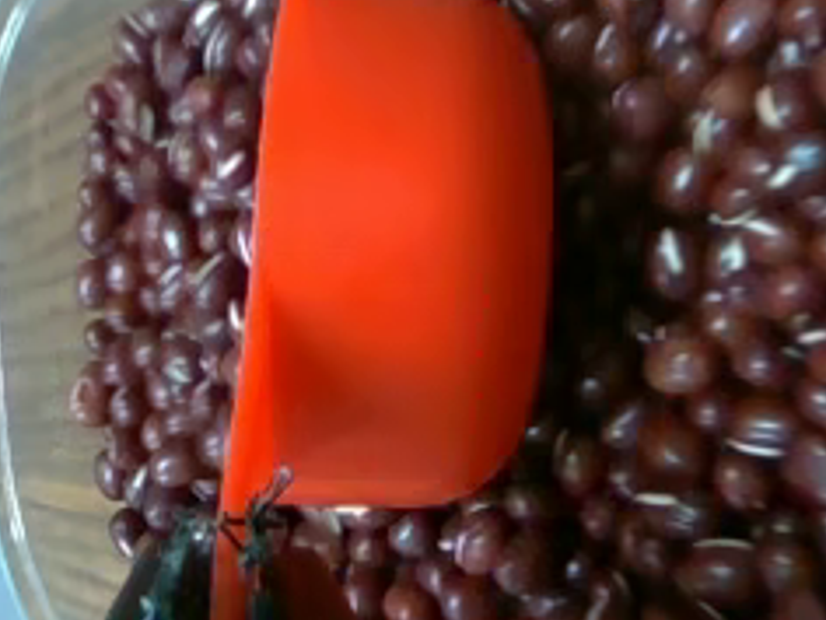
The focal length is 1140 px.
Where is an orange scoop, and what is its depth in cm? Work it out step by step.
Position in the image: (400, 274)
Endpoints: (253, 237), (549, 269)
Size in pixels = √((549 − 253)² + (269 − 237)²) = 298 px
Physical size ≈ 3.0 cm
Distance = focal length × physical size ÷ size in pixels = 1140 × 3.0 ÷ 298 = 11.5 cm
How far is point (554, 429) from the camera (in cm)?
12.8
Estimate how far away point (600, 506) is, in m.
0.12
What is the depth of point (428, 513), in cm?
13.9
